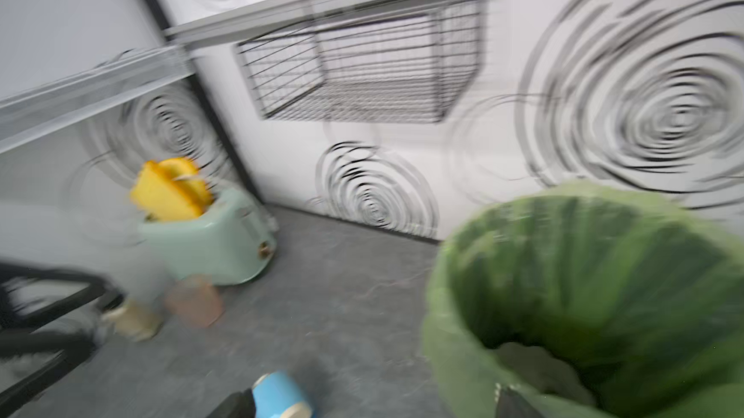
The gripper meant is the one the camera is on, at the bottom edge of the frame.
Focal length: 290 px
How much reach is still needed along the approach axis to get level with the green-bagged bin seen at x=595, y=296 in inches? About 6.7 inches
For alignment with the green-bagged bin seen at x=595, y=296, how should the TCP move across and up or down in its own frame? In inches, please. Right 8.5 inches and down 3.3 inches
